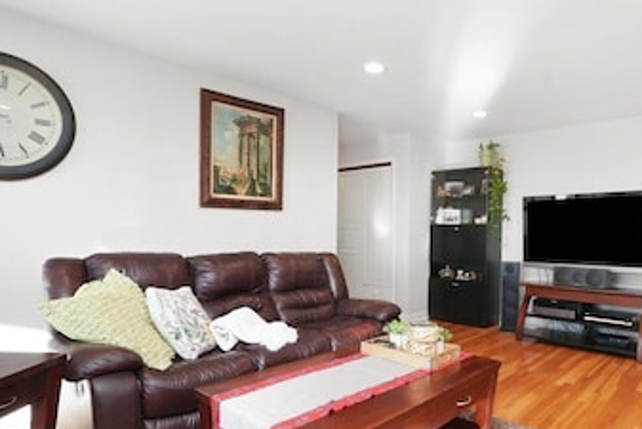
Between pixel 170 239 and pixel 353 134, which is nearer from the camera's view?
pixel 170 239

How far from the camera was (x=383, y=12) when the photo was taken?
2327mm

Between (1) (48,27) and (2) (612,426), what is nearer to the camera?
(2) (612,426)

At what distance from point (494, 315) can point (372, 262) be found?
5.35 ft

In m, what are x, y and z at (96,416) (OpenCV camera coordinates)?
(-0.90, 0.85, 1.95)

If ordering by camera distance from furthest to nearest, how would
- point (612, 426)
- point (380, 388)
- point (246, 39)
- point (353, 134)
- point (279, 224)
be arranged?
point (353, 134), point (279, 224), point (246, 39), point (612, 426), point (380, 388)

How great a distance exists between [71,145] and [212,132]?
92 cm

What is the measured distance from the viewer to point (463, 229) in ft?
15.8

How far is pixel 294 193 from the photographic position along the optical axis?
13.1 feet

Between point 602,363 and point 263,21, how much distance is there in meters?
3.67

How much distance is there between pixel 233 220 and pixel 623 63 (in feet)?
10.2

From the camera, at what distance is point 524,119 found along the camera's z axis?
4123 millimetres

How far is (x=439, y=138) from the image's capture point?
527 centimetres

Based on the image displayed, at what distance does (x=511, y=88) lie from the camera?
3.30 metres

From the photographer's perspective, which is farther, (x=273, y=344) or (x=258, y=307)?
(x=258, y=307)

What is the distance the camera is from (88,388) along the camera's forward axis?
1.97 m

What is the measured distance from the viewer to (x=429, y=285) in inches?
204

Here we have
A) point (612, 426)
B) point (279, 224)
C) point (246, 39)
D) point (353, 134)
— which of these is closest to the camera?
point (612, 426)

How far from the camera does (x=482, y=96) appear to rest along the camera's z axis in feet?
11.6

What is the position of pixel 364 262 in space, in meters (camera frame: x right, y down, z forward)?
(0.64, 0.63, 5.50)

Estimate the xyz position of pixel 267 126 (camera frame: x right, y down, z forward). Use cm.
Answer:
(-39, -73, 378)

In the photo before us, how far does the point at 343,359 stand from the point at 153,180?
1924mm

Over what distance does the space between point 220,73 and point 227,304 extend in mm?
1740
